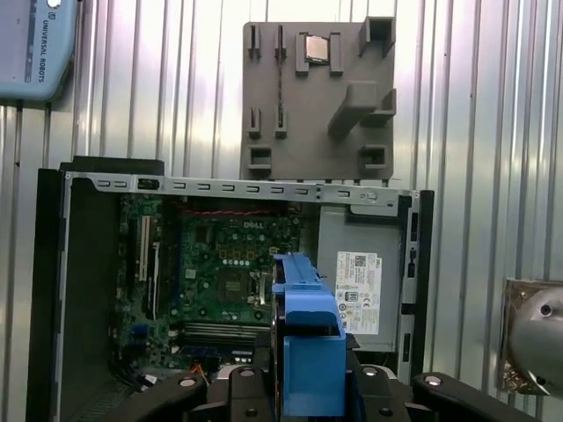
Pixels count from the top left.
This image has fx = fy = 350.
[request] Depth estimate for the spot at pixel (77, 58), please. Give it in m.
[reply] 0.491 m or so.
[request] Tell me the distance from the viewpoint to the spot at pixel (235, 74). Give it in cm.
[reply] Maybe 48.9 cm.
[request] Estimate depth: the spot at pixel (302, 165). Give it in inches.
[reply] Looks like 19.0 in.
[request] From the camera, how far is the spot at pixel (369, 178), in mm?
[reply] About 485 mm.
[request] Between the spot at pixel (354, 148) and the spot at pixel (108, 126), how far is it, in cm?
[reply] About 34.6 cm.
